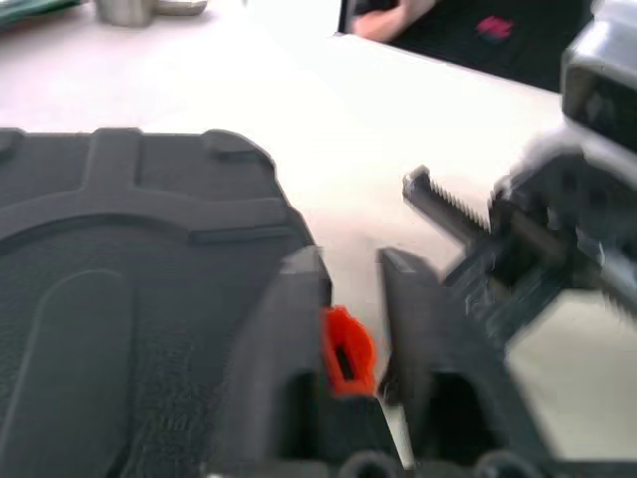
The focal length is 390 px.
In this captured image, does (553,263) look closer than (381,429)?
No

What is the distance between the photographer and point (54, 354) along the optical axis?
0.089 m

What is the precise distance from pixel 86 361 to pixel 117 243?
3.8 cm

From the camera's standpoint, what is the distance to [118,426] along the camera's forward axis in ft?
0.267

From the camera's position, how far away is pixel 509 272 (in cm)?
14.0

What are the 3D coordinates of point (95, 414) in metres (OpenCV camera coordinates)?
(-0.047, 0.036, 0.082)

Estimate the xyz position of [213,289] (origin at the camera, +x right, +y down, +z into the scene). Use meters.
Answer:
(-0.029, 0.013, 0.109)

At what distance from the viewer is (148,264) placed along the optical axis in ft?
0.366

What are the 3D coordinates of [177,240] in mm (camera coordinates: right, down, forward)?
(-43, 0, 120)

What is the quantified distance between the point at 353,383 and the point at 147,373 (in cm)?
4.7

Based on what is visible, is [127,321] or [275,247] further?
[275,247]

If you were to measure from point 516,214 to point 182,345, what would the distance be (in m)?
0.115

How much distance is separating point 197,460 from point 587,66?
0.469 feet

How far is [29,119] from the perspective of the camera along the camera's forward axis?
30.4 cm

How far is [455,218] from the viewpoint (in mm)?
162

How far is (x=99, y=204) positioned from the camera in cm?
12.3

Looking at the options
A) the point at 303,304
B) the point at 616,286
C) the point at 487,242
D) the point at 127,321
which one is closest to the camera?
the point at 303,304

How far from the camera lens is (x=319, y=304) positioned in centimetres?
7.2

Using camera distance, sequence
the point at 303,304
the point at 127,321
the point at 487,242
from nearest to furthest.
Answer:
the point at 303,304 → the point at 127,321 → the point at 487,242

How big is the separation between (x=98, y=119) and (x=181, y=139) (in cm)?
20.6

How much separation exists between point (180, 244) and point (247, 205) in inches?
1.06

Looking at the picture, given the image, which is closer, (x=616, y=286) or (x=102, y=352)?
(x=102, y=352)

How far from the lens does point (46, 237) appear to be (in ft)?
0.368
